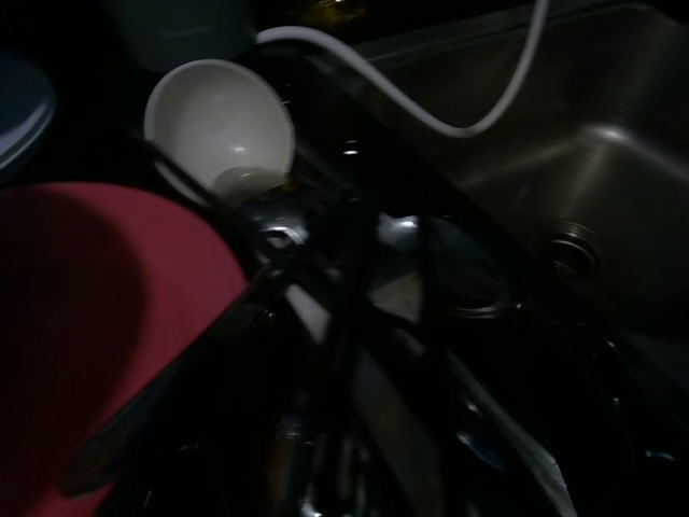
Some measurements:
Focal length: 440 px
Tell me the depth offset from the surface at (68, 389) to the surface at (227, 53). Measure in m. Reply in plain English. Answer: 0.176 meters more distance.
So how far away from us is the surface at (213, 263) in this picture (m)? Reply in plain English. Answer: I'd estimate 0.193 meters.
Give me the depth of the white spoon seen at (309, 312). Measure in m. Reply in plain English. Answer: Depth: 0.172 meters.
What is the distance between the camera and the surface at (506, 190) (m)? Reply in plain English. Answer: Estimated at 0.566 meters.
